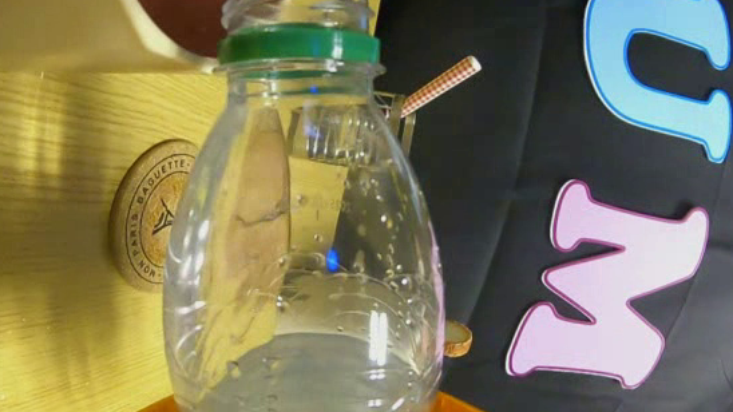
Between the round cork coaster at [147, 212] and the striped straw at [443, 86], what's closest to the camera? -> I'd say the round cork coaster.
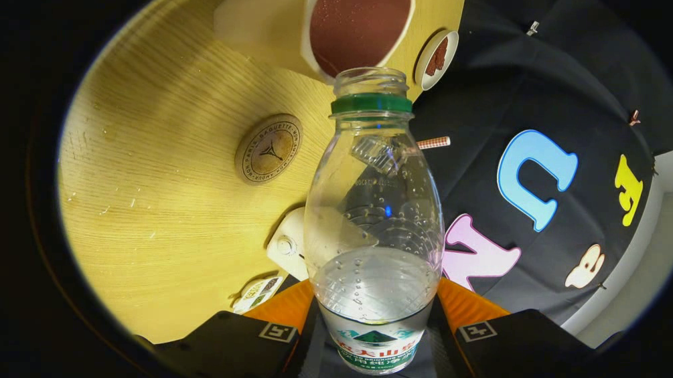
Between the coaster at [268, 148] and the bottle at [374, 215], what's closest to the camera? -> I'd say the bottle.
